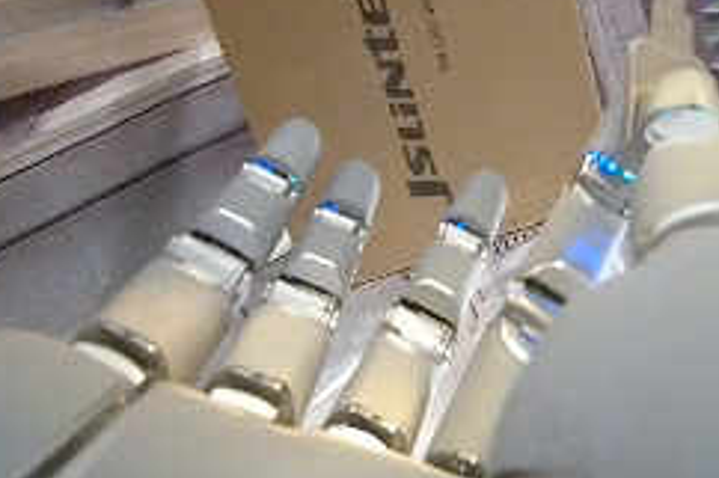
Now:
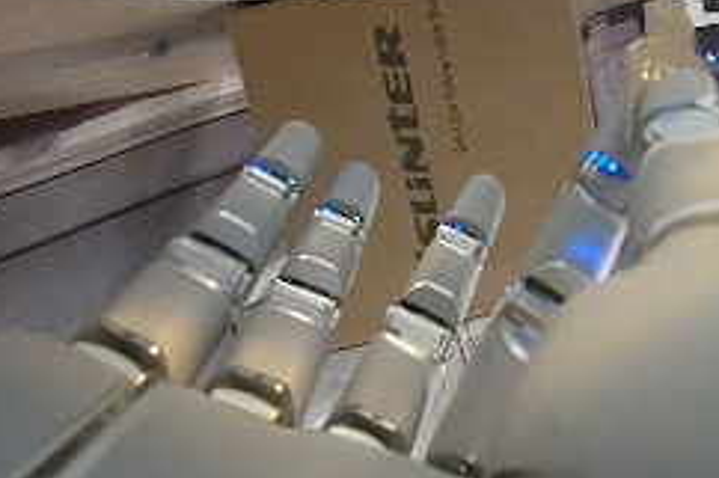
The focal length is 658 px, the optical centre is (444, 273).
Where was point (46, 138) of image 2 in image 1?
[29, 121]
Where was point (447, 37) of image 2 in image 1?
out of view
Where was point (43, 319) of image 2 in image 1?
[43, 306]
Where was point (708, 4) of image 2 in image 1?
out of view
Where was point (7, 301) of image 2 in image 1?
[8, 290]
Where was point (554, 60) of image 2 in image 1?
out of view
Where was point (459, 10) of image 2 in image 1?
out of view
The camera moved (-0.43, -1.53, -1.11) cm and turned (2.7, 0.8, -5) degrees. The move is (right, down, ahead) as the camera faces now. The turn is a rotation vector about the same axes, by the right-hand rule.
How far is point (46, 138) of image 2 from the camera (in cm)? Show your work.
In image 1: (29, 121)
Lens distortion: small, but non-square pixels can throw off triangulation
Depth ≈ 58.3 cm
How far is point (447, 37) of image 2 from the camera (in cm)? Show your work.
In image 1: out of view, so can't triangulate
Depth ≈ 27.6 cm
